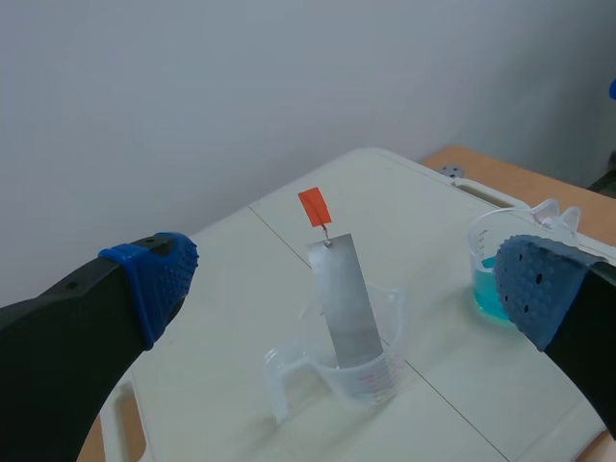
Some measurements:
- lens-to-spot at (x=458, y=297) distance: 42.5 cm
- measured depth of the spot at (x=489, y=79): 104.6 cm
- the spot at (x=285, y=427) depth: 35.9 cm
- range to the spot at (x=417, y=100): 95.3 cm
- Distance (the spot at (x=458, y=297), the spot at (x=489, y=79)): 87.0 cm
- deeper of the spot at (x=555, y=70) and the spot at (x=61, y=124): The spot at (x=555, y=70)
